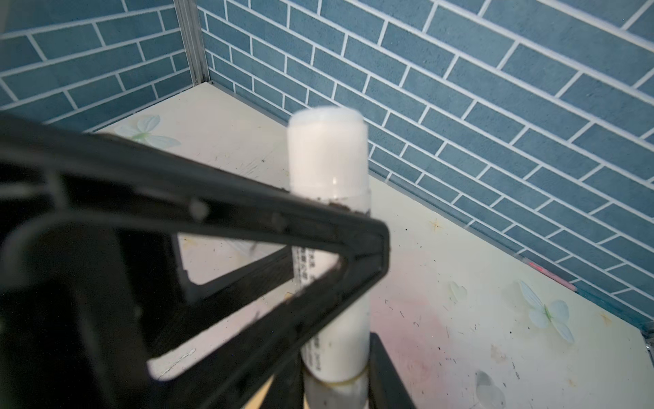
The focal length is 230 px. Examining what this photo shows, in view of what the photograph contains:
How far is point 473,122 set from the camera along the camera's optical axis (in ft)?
1.348

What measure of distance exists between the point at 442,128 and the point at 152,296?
48.9cm

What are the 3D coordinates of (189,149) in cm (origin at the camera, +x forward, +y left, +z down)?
(45.7, 28.5, -12.1)

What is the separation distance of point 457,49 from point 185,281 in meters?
0.455

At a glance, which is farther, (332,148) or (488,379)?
(488,379)

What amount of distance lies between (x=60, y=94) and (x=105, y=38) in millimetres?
125

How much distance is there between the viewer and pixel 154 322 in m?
0.074

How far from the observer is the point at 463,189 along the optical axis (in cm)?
50.0

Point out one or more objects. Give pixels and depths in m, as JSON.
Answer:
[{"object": "white cylindrical stick", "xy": [327, 166], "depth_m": 0.059}]

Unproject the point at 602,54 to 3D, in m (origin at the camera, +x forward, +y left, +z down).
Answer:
(0.295, -0.345, -0.193)

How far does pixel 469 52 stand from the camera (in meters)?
0.355

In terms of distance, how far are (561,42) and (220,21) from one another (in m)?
0.622

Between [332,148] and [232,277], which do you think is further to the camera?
[232,277]

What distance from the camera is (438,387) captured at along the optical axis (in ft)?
1.071

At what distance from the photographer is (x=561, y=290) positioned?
1.582 feet

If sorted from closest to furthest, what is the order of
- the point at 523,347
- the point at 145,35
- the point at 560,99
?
the point at 560,99, the point at 523,347, the point at 145,35

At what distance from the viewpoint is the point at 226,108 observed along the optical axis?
55.2 centimetres

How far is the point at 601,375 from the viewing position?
1.302 feet
